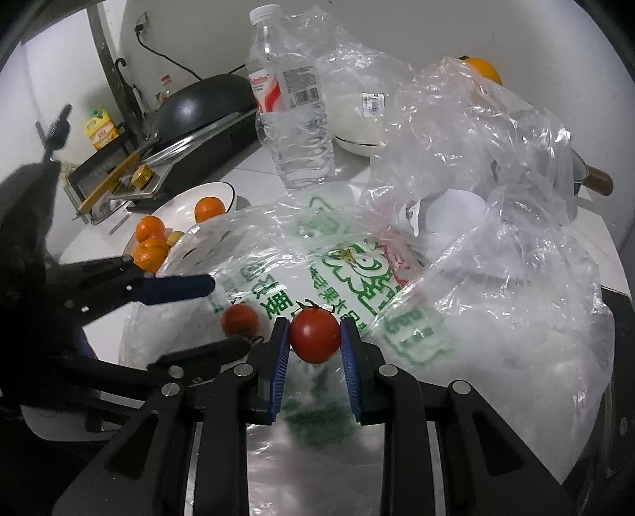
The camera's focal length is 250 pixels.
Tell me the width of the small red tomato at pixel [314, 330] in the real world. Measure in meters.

0.026 meters

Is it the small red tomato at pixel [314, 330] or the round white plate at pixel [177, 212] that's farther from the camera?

The round white plate

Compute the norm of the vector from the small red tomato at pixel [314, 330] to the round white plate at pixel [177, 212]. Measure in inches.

12.1 inches

